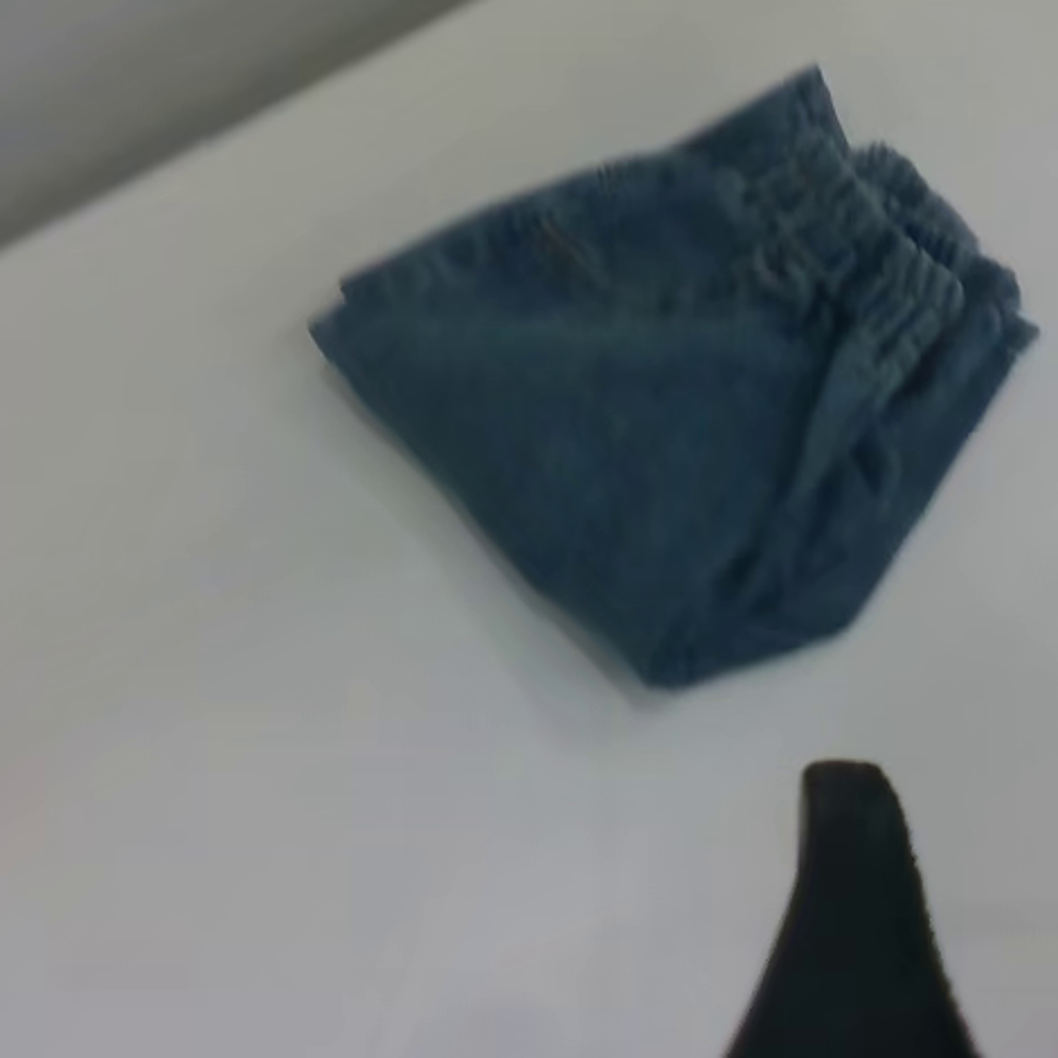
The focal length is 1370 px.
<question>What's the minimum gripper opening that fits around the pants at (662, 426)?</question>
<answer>Approx. 25.6 cm</answer>
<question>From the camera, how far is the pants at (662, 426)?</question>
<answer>Approx. 56.9 cm</answer>
